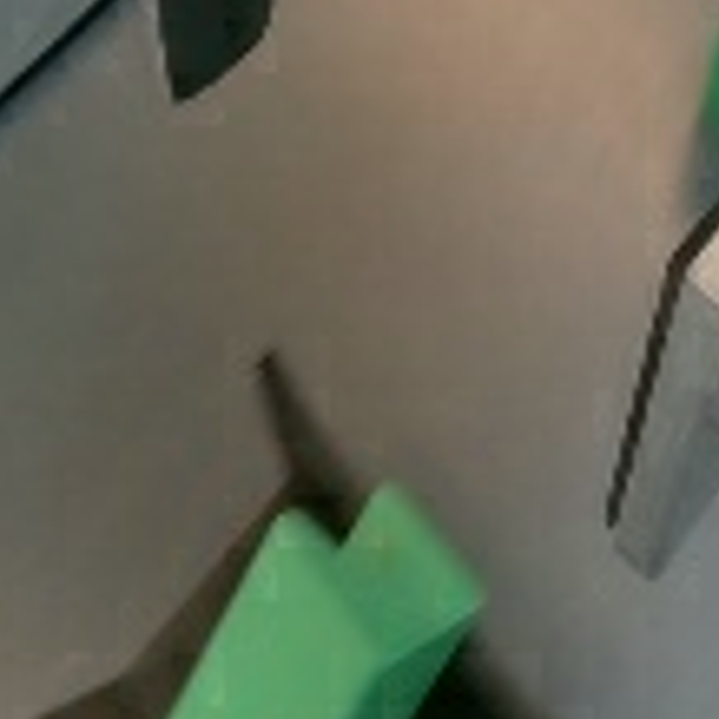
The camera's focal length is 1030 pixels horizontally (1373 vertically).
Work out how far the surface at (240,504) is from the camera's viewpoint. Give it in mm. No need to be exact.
346 mm
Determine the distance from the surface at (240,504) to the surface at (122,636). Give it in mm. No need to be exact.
51 mm
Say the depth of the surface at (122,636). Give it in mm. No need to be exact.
334 mm
